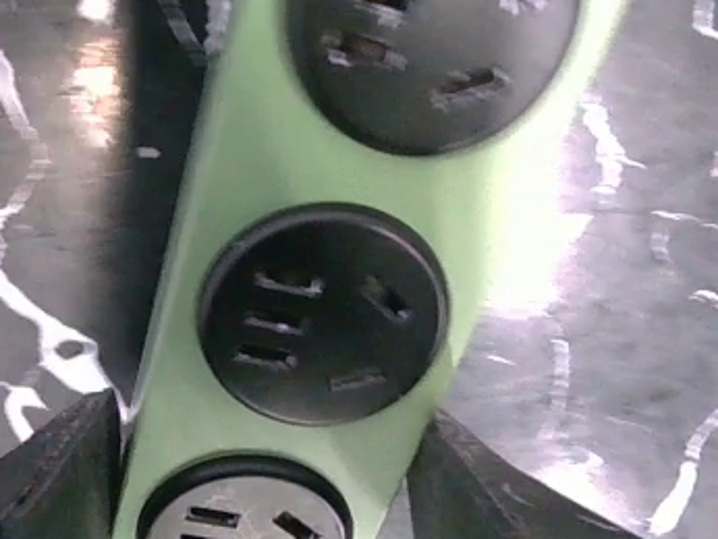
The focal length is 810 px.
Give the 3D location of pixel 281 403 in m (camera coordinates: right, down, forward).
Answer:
(-0.012, 0.020, 0.119)

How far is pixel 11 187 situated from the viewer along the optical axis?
141 mm

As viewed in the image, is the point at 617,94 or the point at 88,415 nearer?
the point at 88,415

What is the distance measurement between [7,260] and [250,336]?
0.06 metres

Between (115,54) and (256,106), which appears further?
(115,54)

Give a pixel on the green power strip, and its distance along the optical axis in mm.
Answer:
(237, 156), 106 mm

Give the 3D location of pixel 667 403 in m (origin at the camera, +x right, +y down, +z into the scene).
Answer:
(0.062, 0.027, 0.170)

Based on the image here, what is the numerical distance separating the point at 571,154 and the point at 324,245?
5.8 cm

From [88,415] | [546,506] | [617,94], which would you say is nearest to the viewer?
[546,506]

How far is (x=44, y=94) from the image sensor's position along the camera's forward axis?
0.14m

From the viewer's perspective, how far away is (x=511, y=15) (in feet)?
0.33

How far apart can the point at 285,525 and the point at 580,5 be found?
88 millimetres

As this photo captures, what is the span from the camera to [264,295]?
0.11 metres

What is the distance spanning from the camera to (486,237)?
11.6 centimetres

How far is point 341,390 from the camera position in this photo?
120 millimetres

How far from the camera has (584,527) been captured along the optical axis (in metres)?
0.09

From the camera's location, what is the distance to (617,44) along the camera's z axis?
0.14 meters
